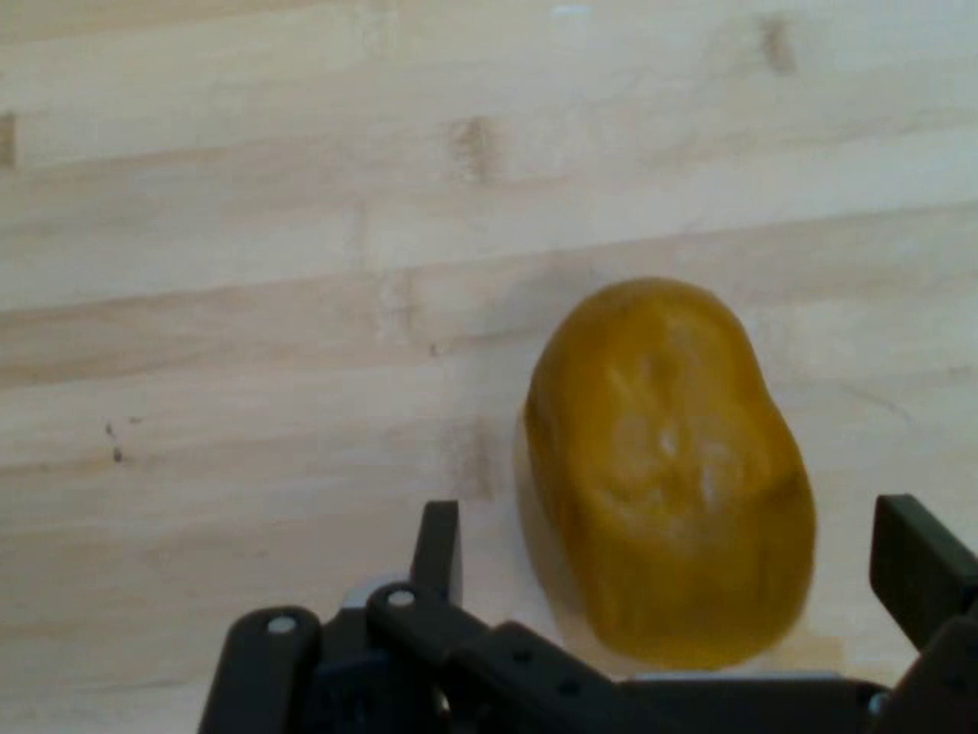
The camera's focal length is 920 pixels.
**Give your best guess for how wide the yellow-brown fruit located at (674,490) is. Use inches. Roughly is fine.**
Probably around 2 inches.

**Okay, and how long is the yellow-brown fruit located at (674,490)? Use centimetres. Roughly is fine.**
It comes to about 9 centimetres.

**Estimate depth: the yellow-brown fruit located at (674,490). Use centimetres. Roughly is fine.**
Looks like 20 centimetres.

